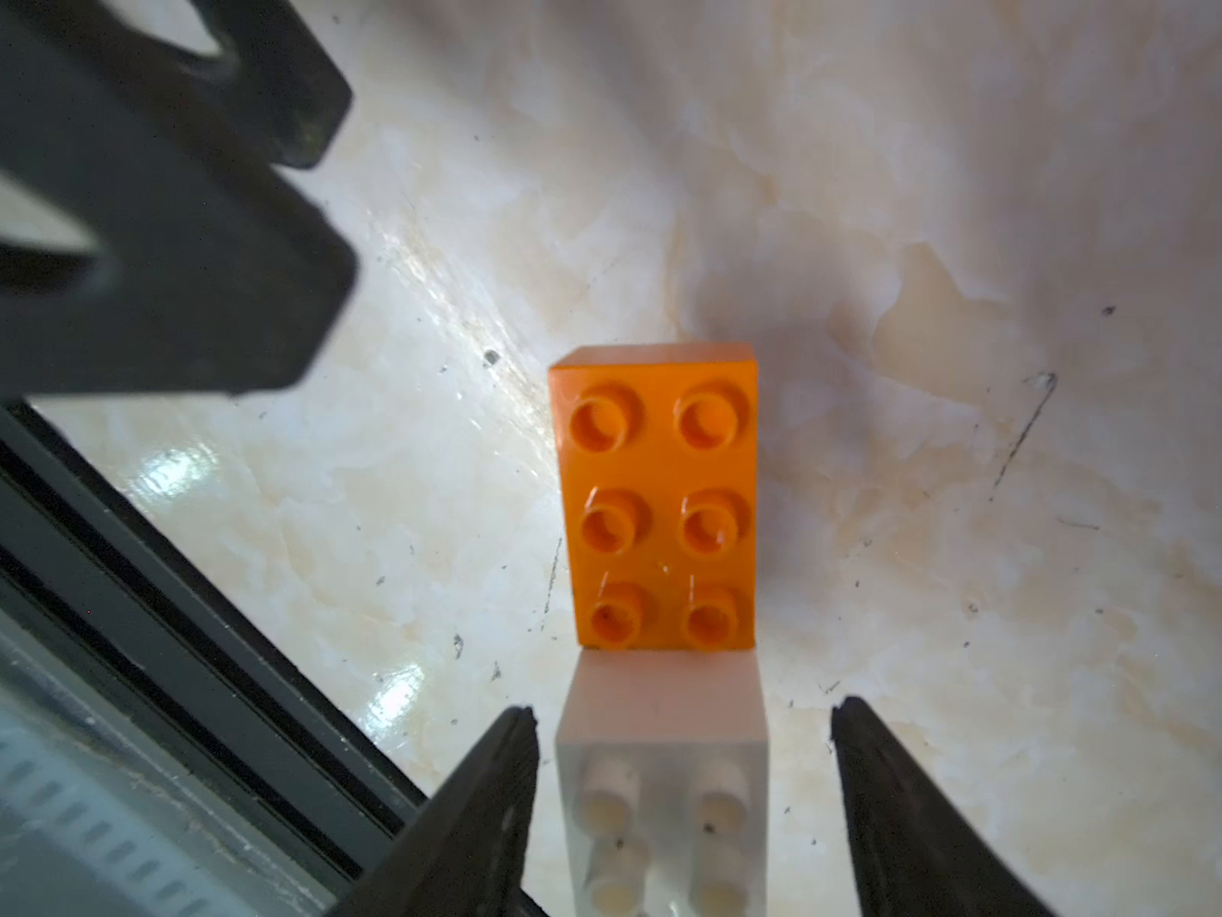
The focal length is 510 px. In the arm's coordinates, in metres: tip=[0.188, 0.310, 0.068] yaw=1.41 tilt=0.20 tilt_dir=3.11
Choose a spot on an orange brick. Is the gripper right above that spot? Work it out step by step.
Orange brick: at (654, 409)
Where the gripper would land: (690, 738)
Gap right in the picture ≈ -0.006 m
Gap up in the picture ≈ 0.058 m
Picture right, in the arm's axes = (cos(yaw), sin(yaw)) = (cos(1.41), sin(1.41)) = (0.160, 0.987)
Picture up, in the arm's axes = (-sin(yaw), cos(yaw)) = (-0.987, 0.160)
Move = gap right × picture right + gap up × picture up = -0.006 × (0.160, 0.987) + 0.058 × (-0.987, 0.160) = (-0.058, 0.003) m
Goal = tip + move = (0.188, 0.310) + (-0.058, 0.003) = (0.130, 0.313) m
Length of the move = √((-0.058)² + 0.003²) = 0.058 m
Lined up (within 0.02 m)? 0.058 ≥ 0.02, so no
